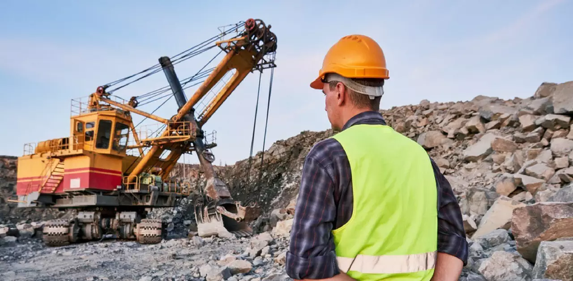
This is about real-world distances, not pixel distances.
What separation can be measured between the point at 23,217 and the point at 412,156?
2836cm

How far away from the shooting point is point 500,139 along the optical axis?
9.84 meters

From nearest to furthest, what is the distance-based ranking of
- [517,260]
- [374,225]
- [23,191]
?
1. [374,225]
2. [517,260]
3. [23,191]

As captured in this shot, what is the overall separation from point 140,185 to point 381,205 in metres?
12.7

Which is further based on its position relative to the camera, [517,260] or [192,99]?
[192,99]

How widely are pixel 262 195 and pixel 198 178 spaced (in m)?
6.80

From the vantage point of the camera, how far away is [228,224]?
12.1m

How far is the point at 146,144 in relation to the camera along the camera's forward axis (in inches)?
546

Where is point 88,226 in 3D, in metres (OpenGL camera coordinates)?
(-5.97, -2.60, -12.25)

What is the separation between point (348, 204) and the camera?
1166 millimetres

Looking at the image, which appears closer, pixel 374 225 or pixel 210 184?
pixel 374 225

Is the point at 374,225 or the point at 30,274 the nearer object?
the point at 374,225

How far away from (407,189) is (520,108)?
11.3 m

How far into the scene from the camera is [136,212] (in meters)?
12.7

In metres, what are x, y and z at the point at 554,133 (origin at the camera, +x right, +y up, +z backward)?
(5.56, 0.15, -8.41)

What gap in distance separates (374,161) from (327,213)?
0.20 m

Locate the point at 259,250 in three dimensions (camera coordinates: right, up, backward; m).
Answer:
(-0.45, -1.83, -6.72)

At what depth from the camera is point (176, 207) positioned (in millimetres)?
19203

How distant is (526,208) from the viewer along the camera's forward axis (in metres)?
3.54

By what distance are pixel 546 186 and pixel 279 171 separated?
52.8ft

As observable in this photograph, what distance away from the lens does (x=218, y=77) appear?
1426 centimetres

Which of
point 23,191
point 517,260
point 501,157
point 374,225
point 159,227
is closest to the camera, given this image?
point 374,225

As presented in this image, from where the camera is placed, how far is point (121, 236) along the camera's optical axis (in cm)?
1230
